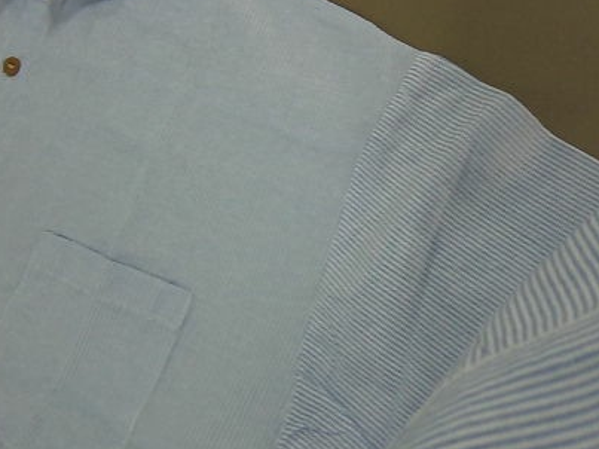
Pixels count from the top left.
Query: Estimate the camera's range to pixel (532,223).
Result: Roughly 33.4cm.
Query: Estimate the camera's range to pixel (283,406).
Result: Roughly 35.4cm.
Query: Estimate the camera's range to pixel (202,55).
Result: Roughly 41.0cm.
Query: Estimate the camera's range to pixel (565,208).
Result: Roughly 32.9cm.
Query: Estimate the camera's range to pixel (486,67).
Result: Roughly 35.4cm.
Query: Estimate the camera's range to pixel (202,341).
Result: Roughly 37.4cm.
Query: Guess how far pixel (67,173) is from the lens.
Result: Approximately 42.7cm.
